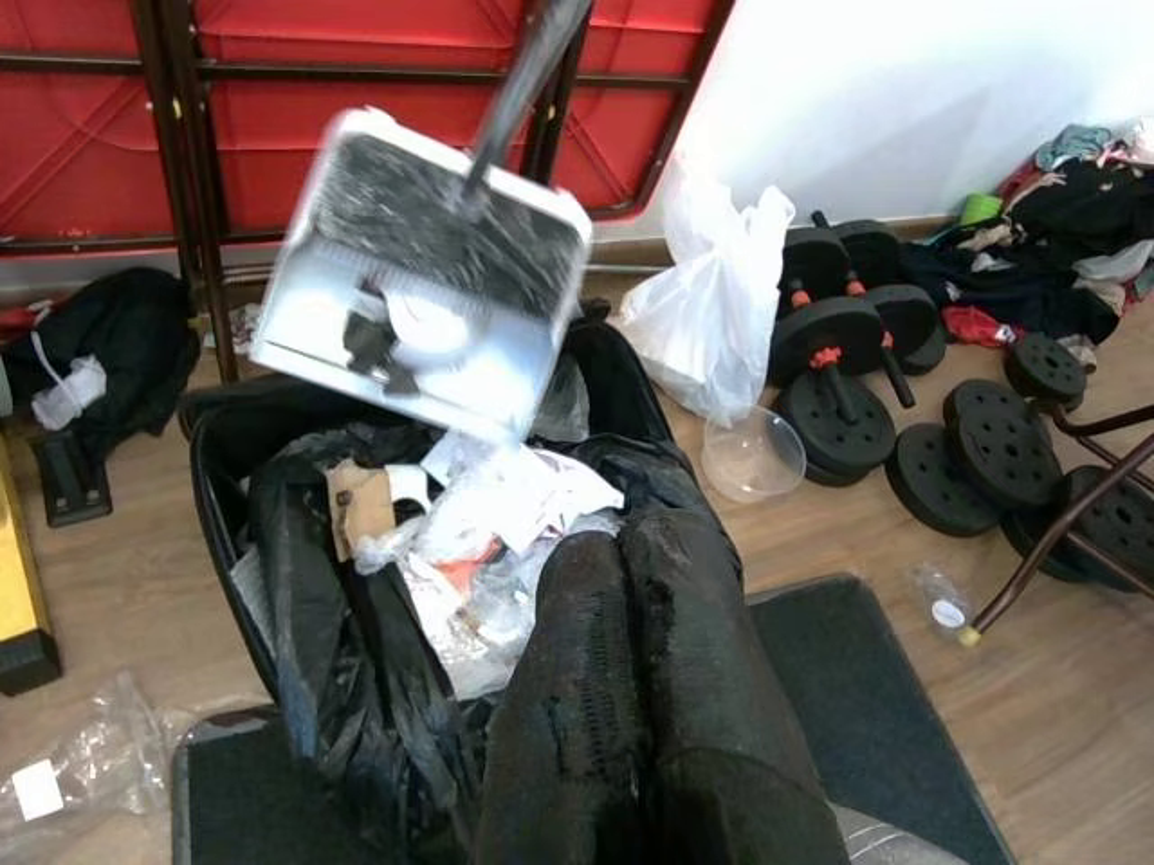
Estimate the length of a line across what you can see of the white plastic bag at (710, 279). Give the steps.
True span ≈ 31.7 cm
Edges: (677, 400), (732, 202)
Apparent span = √((732 - 677)² + (400 - 202)²) = 205 px
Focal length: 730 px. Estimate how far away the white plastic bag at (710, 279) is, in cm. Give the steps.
Distance from the camera = focal length · true span / apparent span = 730 · 31.7 / 205 = 112.9 cm
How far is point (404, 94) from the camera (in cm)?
82.1
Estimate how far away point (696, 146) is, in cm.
118.3
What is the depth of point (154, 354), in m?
0.916
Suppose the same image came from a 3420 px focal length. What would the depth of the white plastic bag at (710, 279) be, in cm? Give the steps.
Distance from the camera = focal length · true span / apparent span = 3420 · 31.7 / 205 = 528.8 cm
